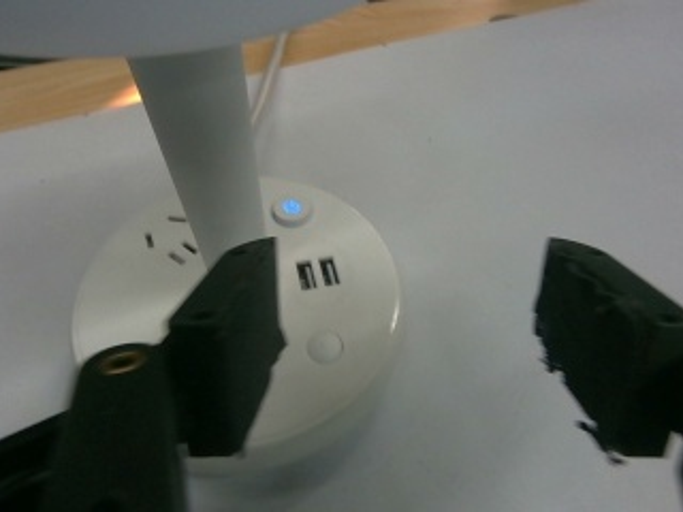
<question>So which is further, the point at (293, 414) or the point at (223, 323)?</question>
<answer>point at (293, 414)</answer>
<question>Find which of the point at (43, 338) and the point at (581, 483) lies farther from the camera.</question>
<answer>point at (43, 338)</answer>
<question>What's the distance to the point at (459, 476) from the camera position? In mm, please.</question>
<answer>160</answer>
<question>Tell me how far into the scene the point at (506, 35) sits, measured from the camera. In mm, please.</question>
<answer>349</answer>
